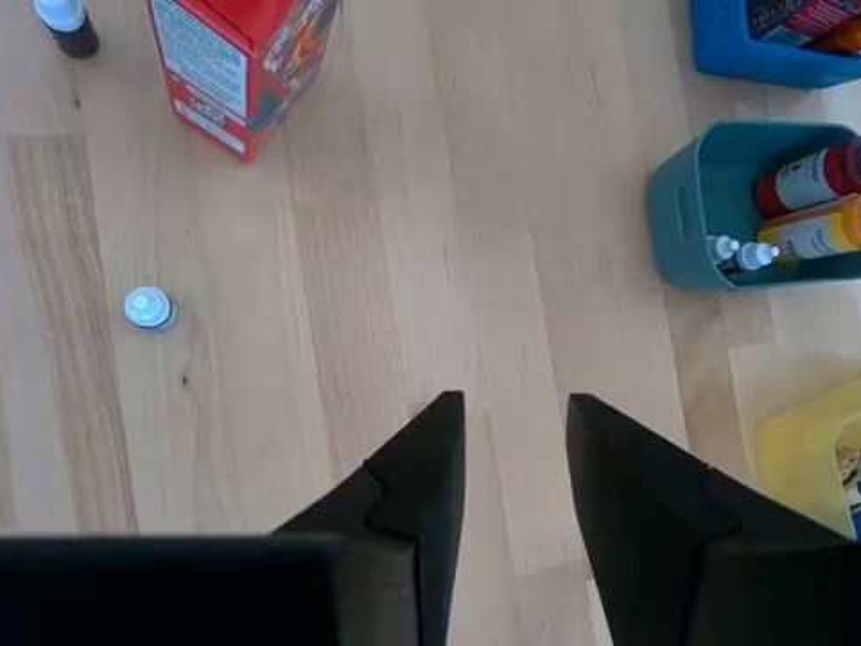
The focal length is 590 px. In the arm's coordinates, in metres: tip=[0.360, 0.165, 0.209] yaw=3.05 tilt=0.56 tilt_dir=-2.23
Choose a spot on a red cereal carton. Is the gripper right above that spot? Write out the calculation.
Red cereal carton: at (241, 45)
Going straight down, the gripper lands at: (356, 395)
Error right in the image ≈ -0.059 m
Error up in the image ≈ 0.122 m
Image right, in the arm's axes = (cos(yaw), sin(yaw)) = (cos(3.05), sin(3.05)) = (-0.996, 0.091)
Image up, in the arm's axes = (-sin(yaw), cos(yaw)) = (-0.091, -0.996)
Move = error right * image right + error up * image up = -0.059 * (-0.996, 0.091) + 0.122 * (-0.091, -0.996) = (0.048, -0.127) m
Goal = tip + move = (0.360, 0.165) + (0.048, -0.127) = (0.408, 0.038) m
Distance to move = sqrt(0.048^2 + (-0.127)^2) = 0.136 m
Lined up (within 0.02 m)? 0.136 >= 0.02, so no
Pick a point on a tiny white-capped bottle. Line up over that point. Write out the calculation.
Tiny white-capped bottle: at (149, 307)
Going straight down, the gripper lands at: (356, 395)
Error right in the image ≈ -0.097 m
Error up in the image ≈ 0.039 m
Image right, in the arm's axes = (cos(yaw), sin(yaw)) = (cos(3.05), sin(3.05)) = (-0.996, 0.091)
Image up, in the arm's axes = (-sin(yaw), cos(yaw)) = (-0.091, -0.996)
Move = error right * image right + error up * image up = -0.097 * (-0.996, 0.091) + 0.039 * (-0.091, -0.996) = (0.093, -0.048) m
Goal = tip + move = (0.360, 0.165) + (0.093, -0.048) = (0.453, 0.117) m
Distance to move = sqrt(0.093^2 + (-0.048)^2) = 0.105 m
Lined up before the move (within 0.02 m)? 0.105 >= 0.02, so no
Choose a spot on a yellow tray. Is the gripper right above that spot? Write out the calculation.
Yellow tray: at (858, 411)
Going straight down, the gripper lands at: (356, 395)
Error right in the image ≈ 0.315 m
Error up in the image ≈ -0.011 m
Image right, in the arm's axes = (cos(yaw), sin(yaw)) = (cos(3.05), sin(3.05)) = (-0.996, 0.091)
Image up, in the arm's axes = (-sin(yaw), cos(yaw)) = (-0.091, -0.996)
Move = error right * image right + error up * image up = 0.315 * (-0.996, 0.091) + (-0.011) * (-0.091, -0.996) = (-0.313, 0.040) m
Goal = tip + move = (0.360, 0.165) + (-0.313, 0.040) = (0.047, 0.205) m
Distance to move = sqrt((-0.313)^2 + 0.040^2) = 0.316 m
Lined up (within 0.02 m)? 0.316 >= 0.02, so no
